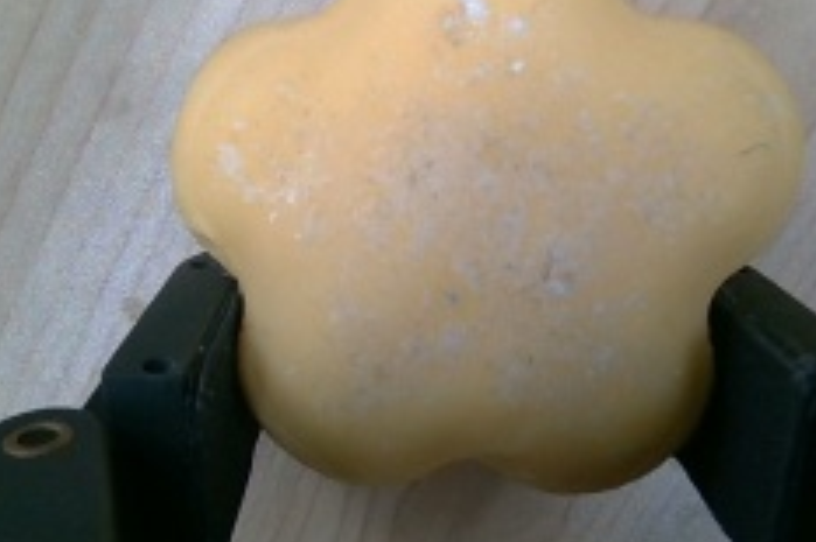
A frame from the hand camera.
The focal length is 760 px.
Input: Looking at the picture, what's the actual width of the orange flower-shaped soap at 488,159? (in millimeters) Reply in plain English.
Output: The estimated width of the orange flower-shaped soap at 488,159 is 56 millimeters.
